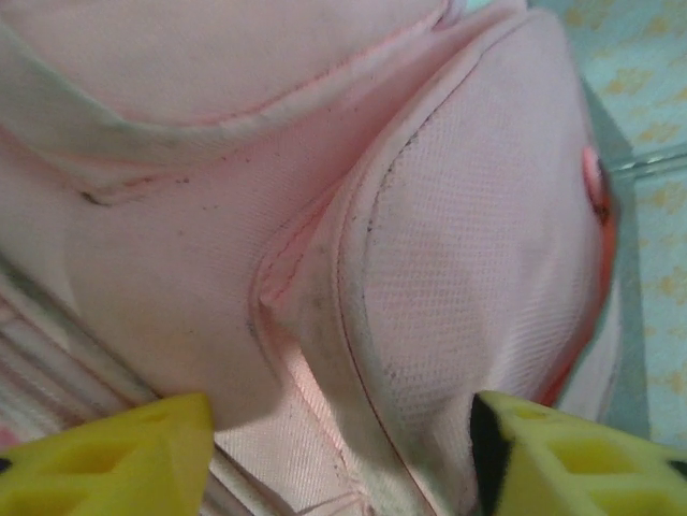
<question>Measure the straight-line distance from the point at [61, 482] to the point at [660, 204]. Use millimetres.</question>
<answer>The distance is about 836 mm.</answer>
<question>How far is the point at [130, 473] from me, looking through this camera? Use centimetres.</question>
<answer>Close to 6.2 cm.</answer>
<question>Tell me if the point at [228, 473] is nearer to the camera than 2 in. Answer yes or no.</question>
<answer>No.</answer>
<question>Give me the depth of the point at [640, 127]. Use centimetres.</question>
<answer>Approximately 62.4 cm.</answer>
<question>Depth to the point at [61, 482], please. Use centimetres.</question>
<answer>It's about 6.1 cm away.</answer>
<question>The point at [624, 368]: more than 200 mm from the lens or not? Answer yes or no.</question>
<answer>Yes.</answer>
